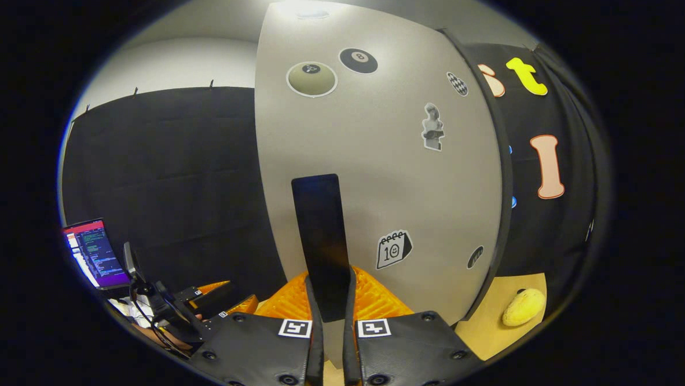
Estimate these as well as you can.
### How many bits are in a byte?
Eight bits.

### Looking at this photo, is point 389,324 or the spot near 384,164 farther from where the picture was taken?
the spot near 384,164

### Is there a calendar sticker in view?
Yes, there is a calendar sticker on the pale panel.

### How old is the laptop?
Can't tell from the photo.

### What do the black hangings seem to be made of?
Fabric, by the look of it.

### Between point 391,139 and point 303,323, what's closest to the camera?
point 303,323

### Estimate the camera's range to point 308,222.
11.1 centimetres

